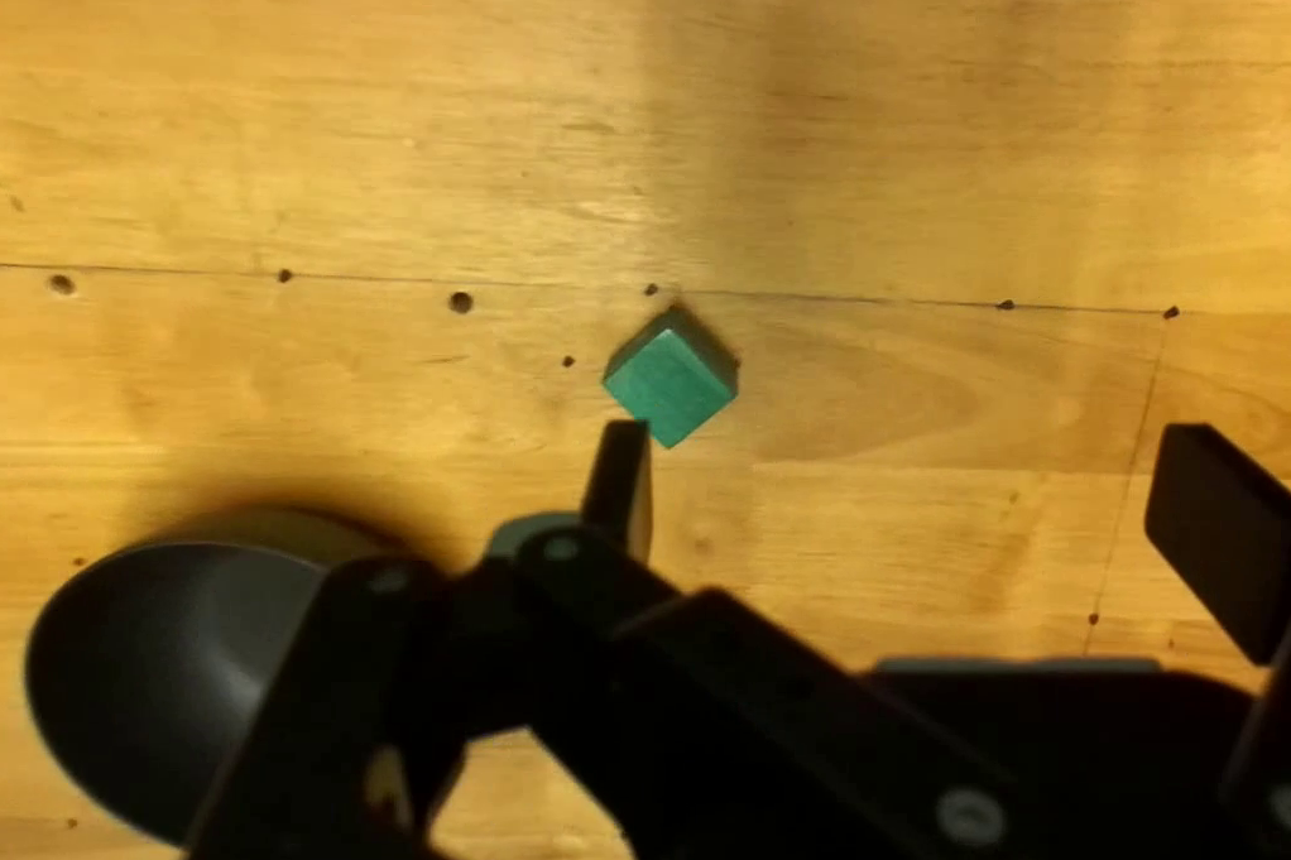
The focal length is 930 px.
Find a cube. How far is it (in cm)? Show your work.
Pixel: (671, 383)
Opposite edges: (636, 334), (710, 418)
Apparent size = sqrt((710 - 636)^2 + (418 - 334)^2) = 112 px
Physical size ≈ 4.5 cm
Depth = focal length * physical size / apparent size = 930 * 4.5 / 112 = 37.4 cm
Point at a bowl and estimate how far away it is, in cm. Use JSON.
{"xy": [168, 674], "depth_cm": 43.7}
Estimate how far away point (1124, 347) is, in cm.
38.6
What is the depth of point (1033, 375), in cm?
39.1
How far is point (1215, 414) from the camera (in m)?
0.397
